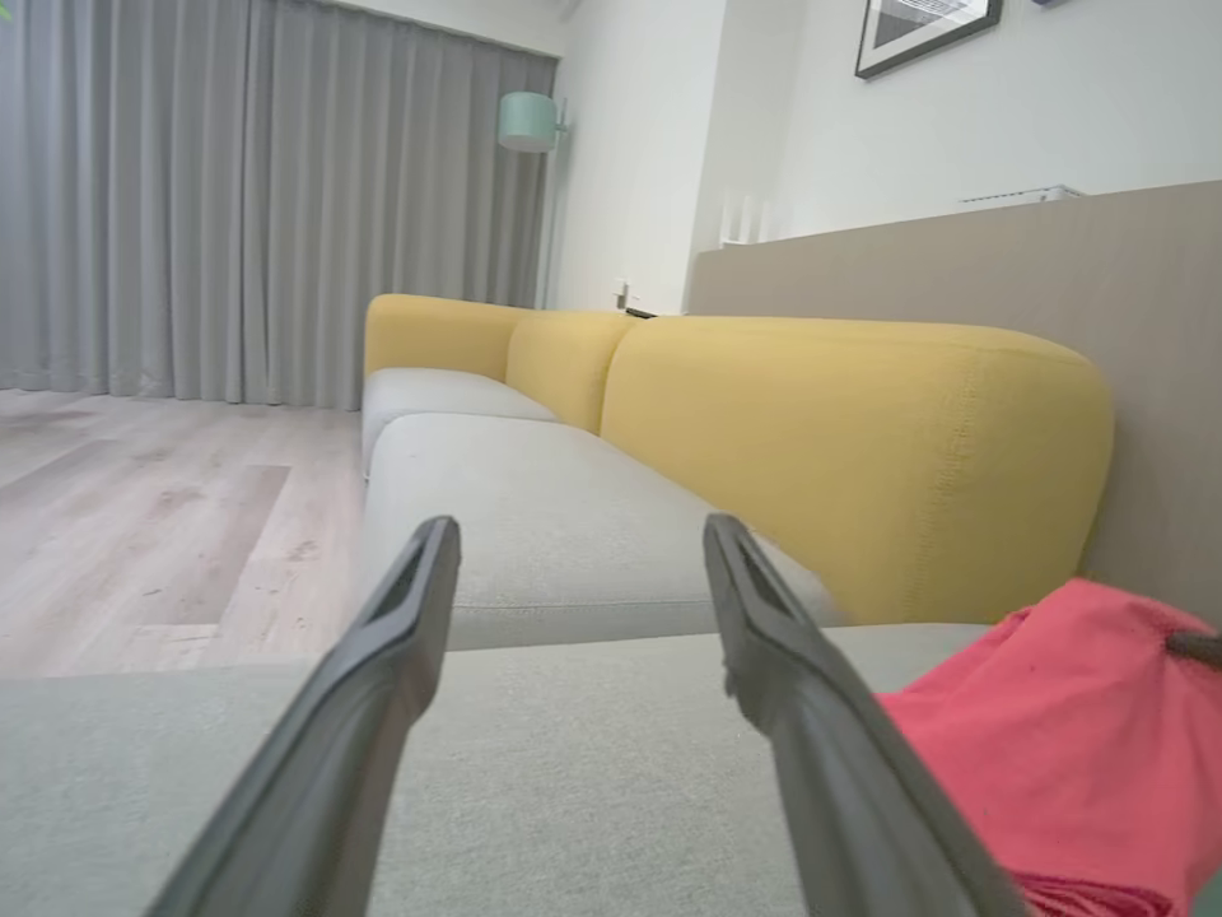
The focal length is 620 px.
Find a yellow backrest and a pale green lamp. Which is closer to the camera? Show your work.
Yellow backrest: at (857, 460), depth ≈ 82.3 cm
Pale green lamp: at (530, 122), depth ≈ 290.7 cm
Compare the depths: 82.3 < 290.7
Closer to the camera: yellow backrest
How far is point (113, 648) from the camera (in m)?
1.011
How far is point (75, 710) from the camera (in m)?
0.330
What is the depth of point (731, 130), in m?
1.830
